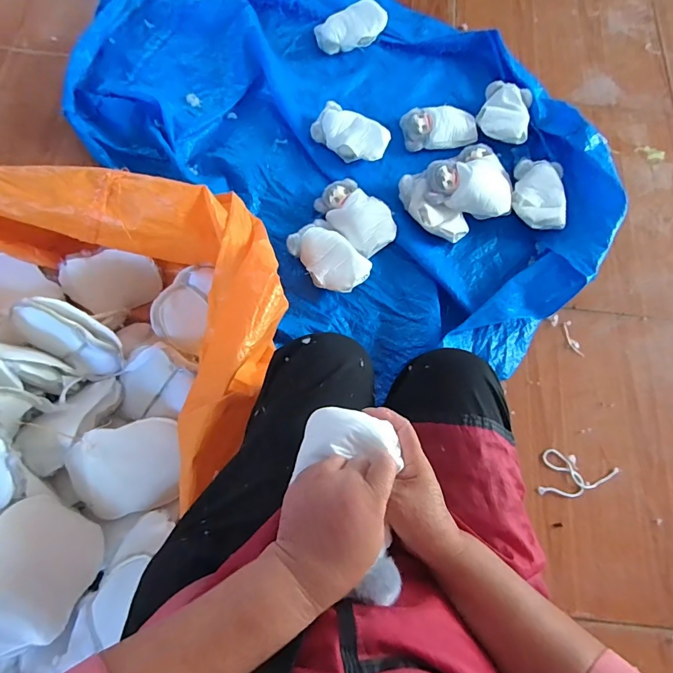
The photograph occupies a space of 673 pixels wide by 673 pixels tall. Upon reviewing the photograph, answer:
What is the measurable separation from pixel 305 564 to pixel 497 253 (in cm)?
82.0

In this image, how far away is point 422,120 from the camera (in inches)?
38.39

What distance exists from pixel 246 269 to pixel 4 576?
49.2 centimetres

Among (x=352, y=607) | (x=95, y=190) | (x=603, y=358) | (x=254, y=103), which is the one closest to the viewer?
(x=352, y=607)

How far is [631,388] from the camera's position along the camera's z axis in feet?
2.785

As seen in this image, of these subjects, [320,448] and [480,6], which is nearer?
[320,448]

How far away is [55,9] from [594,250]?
1.509 meters

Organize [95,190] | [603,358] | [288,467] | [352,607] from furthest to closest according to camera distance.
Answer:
[603,358], [95,190], [288,467], [352,607]

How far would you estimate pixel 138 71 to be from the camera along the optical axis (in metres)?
1.061

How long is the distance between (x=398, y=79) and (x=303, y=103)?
0.270 meters

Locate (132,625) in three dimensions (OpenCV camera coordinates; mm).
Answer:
(-192, 273, 384)

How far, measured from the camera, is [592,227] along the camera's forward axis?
0.876m

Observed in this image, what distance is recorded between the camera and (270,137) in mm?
1006

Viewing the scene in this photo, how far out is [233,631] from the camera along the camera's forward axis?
0.914 ft

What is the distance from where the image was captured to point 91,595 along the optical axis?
53.0 centimetres

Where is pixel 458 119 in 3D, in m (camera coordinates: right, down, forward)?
(0.296, -0.527, 0.987)

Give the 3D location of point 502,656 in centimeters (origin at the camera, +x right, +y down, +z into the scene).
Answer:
(13.6, 26.2, 33.3)

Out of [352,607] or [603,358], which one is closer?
[352,607]

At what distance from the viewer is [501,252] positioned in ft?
3.047

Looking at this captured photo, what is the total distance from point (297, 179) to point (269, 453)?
2.417ft

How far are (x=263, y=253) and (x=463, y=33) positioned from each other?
2.902 feet

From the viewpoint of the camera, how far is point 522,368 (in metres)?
0.859

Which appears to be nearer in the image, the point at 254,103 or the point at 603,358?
the point at 603,358
